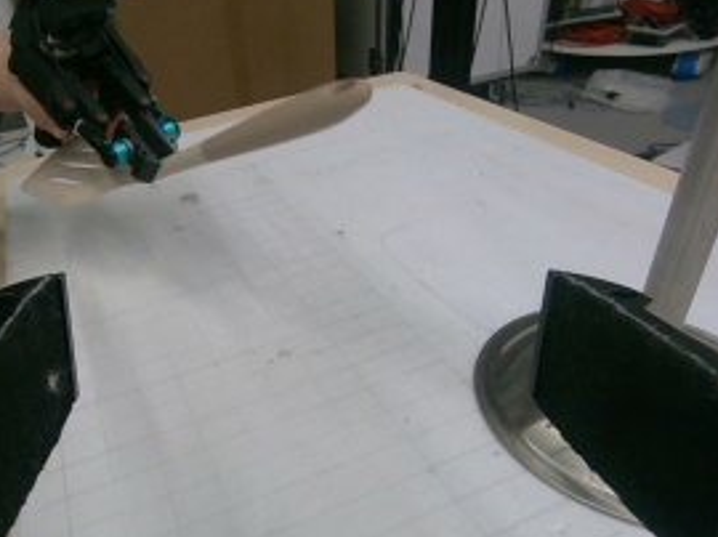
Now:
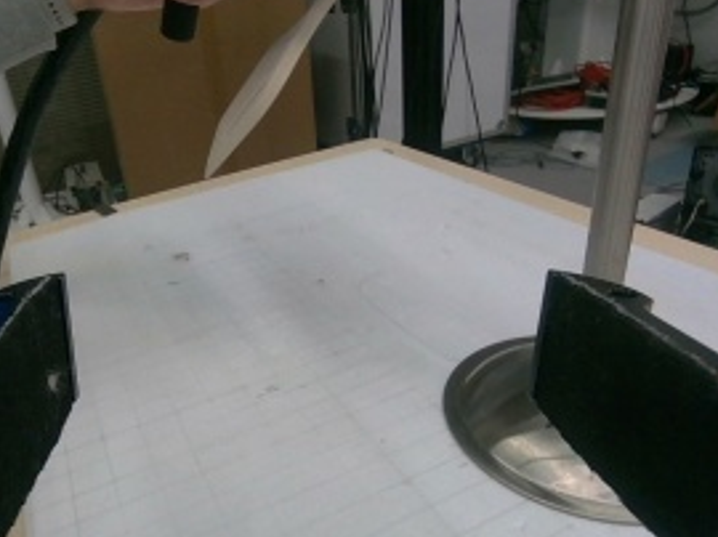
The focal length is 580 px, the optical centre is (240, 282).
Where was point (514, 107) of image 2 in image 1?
[548, 42]
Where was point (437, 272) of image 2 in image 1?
[469, 227]
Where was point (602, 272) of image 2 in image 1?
[685, 246]
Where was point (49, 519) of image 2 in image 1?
[36, 492]
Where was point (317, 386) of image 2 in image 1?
[334, 353]
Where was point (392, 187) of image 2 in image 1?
[421, 128]
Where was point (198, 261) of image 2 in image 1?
[207, 204]
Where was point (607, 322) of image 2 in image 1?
on the gripper
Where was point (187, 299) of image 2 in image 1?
[194, 246]
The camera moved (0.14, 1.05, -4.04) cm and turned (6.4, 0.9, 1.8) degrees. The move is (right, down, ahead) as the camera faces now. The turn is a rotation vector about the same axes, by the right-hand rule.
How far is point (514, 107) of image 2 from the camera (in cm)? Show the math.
In image 1: (548, 42)
Lens distortion: small
With the camera's turn undone = (548, 42) rotated by (-6.4, -0.9, -1.8) degrees = (518, 108)
Parallax in x = 518 - 514 = 4 px, too small to triangulate
Depth by eye ≈ 300.2 cm
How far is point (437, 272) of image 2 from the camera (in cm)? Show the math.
In image 1: (469, 227)
Lens distortion: small
With the camera's turn undone = (469, 227) rotated by (-6.4, -0.9, -1.8) degrees = (457, 285)
Parallax in x = 457 - 437 = 20 px
Pixels from centre = 457 - 240 = 217 px
Depth = (focal length · move right - pixels from centre · move ahead) / parallax = (580 · 0.14 - 217 · (-4.04)) / 20 = (81.2 - (-876.68)) / 20 = 957.88 / 20 = 47.9 cm
